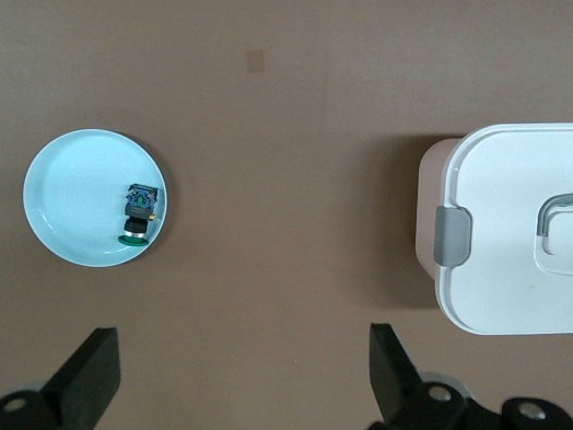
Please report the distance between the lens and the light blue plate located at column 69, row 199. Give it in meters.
Looks like 0.567 m.
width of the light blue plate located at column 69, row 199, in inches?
My estimate is 7.3 in.
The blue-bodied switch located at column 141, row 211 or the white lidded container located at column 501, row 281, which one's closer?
The white lidded container sits closer.
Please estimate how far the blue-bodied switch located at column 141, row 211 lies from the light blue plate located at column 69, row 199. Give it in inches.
Approximately 4.2 in.
